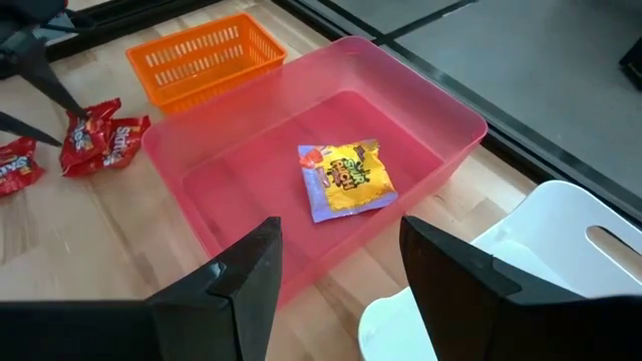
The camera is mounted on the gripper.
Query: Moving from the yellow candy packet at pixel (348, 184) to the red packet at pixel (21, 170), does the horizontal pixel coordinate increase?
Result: No.
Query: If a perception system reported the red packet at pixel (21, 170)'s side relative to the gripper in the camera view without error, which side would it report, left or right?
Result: Left.
